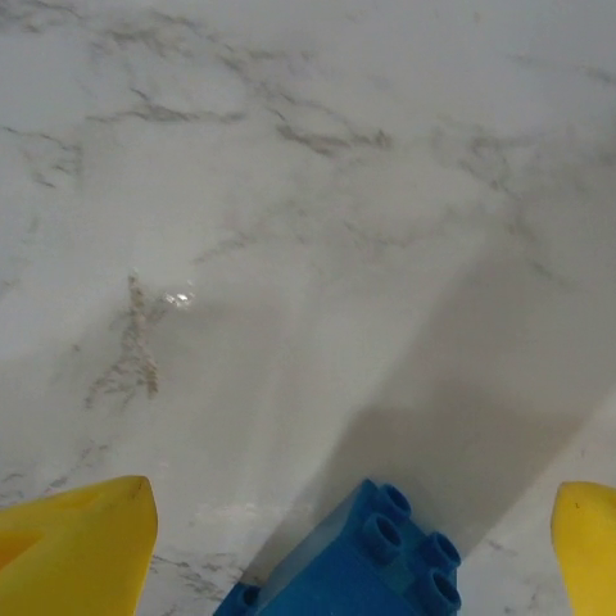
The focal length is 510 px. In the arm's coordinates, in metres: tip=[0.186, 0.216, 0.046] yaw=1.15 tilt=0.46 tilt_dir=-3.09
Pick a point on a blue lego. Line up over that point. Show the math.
Blue lego: at (367, 561)
Going straight down, the gripper lands at: (386, 451)
Offset right in the picture: about 0.001 m
Offset up in the picture: about -0.013 m
Picture right, in the arm's axes = (cos(yaw), sin(yaw)) = (cos(1.15), sin(1.15)) = (0.408, 0.913)
Picture up, in the arm's axes = (-sin(yaw), cos(yaw)) = (-0.913, 0.408)
Move = offset right * picture right + offset up * picture up = 0.001 * (0.408, 0.913) + (-0.013) * (-0.913, 0.408) = (0.012, -0.004) m
New position = tip + move = (0.186, 0.216) + (0.012, -0.004) = (0.198, 0.212) m
Length of the move = sqrt(0.012^2 + (-0.004)^2) = 0.013 m
Lined up before moving (within 0.02 m)? 0.013 < 0.02, so yes
